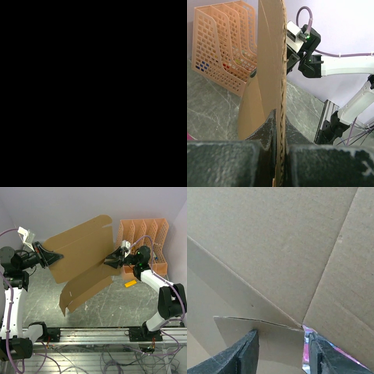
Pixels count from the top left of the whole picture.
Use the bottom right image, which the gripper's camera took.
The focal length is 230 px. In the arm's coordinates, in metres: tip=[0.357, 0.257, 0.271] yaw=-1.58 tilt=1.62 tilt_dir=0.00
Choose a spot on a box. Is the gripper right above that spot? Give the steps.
Box: at (277, 228)
Going straight down, the gripper lands at: (287, 332)
Gap right in the picture ≈ -0.011 m
Gap up in the picture ≈ 0.024 m
Picture right, in the arm's axes = (cos(yaw), sin(yaw)) = (cos(-1.58), sin(-1.58)) = (-0.009, -1.000)
Picture up, in the arm's axes = (-sin(yaw), cos(yaw)) = (1.000, -0.009)
Move = gap right × picture right + gap up × picture up = -0.011 × (-0.009, -1.000) + 0.024 × (1.000, -0.009) = (0.024, 0.011) m
New position = tip + move = (0.357, 0.257) + (0.024, 0.011) = (0.381, 0.268) m
Distance to move = √(0.024² + 0.011²) = 0.026 m
Lined up (within 0.02 m)? 0.026 ≥ 0.02, so no
